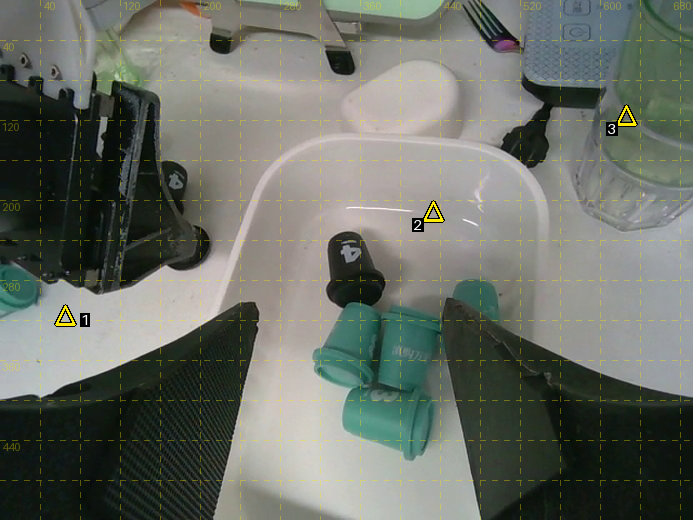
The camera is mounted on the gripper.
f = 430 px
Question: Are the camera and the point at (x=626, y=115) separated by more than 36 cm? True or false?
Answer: False

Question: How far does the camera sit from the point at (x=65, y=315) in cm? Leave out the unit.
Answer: 31.5

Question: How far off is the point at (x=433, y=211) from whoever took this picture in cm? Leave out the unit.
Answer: 29.0

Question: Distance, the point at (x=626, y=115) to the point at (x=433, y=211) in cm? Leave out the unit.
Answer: 12.1

